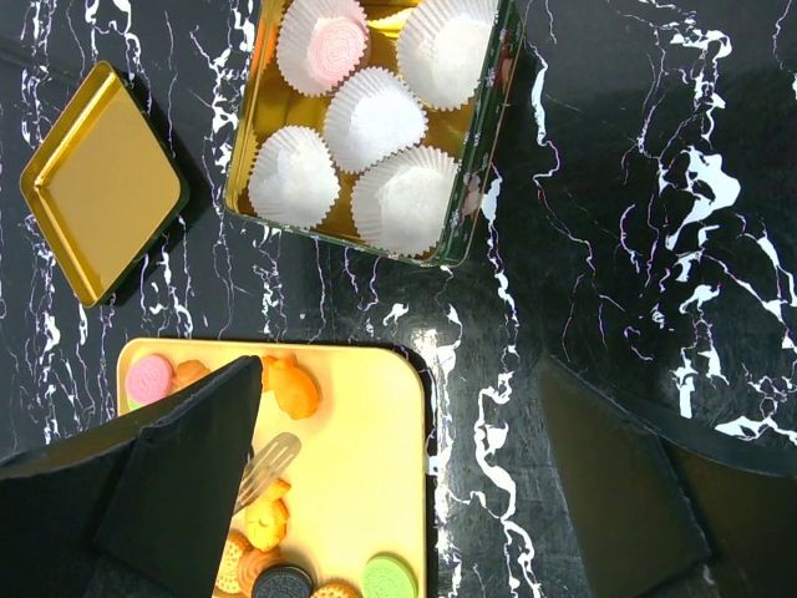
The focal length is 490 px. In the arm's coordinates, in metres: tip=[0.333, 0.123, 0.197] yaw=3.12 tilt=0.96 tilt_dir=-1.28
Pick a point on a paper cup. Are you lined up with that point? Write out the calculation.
Paper cup: at (375, 121)
Where the gripper would land if lowered straight down: (519, 339)
Offset right in the picture ≈ -0.082 m
Offset up in the picture ≈ 0.144 m
Picture right, in the arm's axes = (cos(yaw), sin(yaw)) = (cos(3.12), sin(3.12)) = (-1.000, 0.022)
Picture up, in the arm's axes = (-sin(yaw), cos(yaw)) = (-0.022, -1.000)
Move = offset right * picture right + offset up * picture up = -0.082 * (-1.000, 0.022) + 0.144 * (-0.022, -1.000) = (0.079, -0.146) m
Target = tip + move = (0.333, 0.123) + (0.079, -0.146) = (0.412, -0.023) m
Length of the move = sqrt(0.079^2 + (-0.146)^2) = 0.166 m
Lined up (within 0.02 m)? 0.166 >= 0.02, so no
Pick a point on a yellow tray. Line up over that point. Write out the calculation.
Yellow tray: at (355, 501)
Where the gripper would land if lowered straight down: (519, 339)
Offset right in the picture ≈ -0.124 m
Offset up in the picture ≈ -0.123 m
Picture right, in the arm's axes = (cos(yaw), sin(yaw)) = (cos(3.12), sin(3.12)) = (-1.000, 0.022)
Picture up, in the arm's axes = (-sin(yaw), cos(yaw)) = (-0.022, -1.000)
Move = offset right * picture right + offset up * picture up = -0.124 * (-1.000, 0.022) + (-0.123) * (-0.022, -1.000) = (0.127, 0.120) m
Target = tip + move = (0.333, 0.123) + (0.127, 0.120) = (0.460, 0.243) m
Length of the move = sqrt(0.127^2 + 0.120^2) = 0.175 m
Lined up before the move (within 0.02 m)? 0.175 >= 0.02, so no
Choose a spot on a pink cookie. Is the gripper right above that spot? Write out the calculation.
Pink cookie: at (147, 383)
Where the gripper would land if lowered straight down: (519, 339)
Offset right in the picture ≈ -0.325 m
Offset up in the picture ≈ -0.041 m
Picture right, in the arm's axes = (cos(yaw), sin(yaw)) = (cos(3.12), sin(3.12)) = (-1.000, 0.022)
Picture up, in the arm's axes = (-sin(yaw), cos(yaw)) = (-0.022, -1.000)
Move = offset right * picture right + offset up * picture up = -0.325 * (-1.000, 0.022) + (-0.041) * (-0.022, -1.000) = (0.326, 0.034) m
Target = tip + move = (0.333, 0.123) + (0.326, 0.034) = (0.659, 0.157) m
Length of the move = sqrt(0.326^2 + 0.034^2) = 0.328 m
Lined up (within 0.02 m)? 0.328 >= 0.02, so no
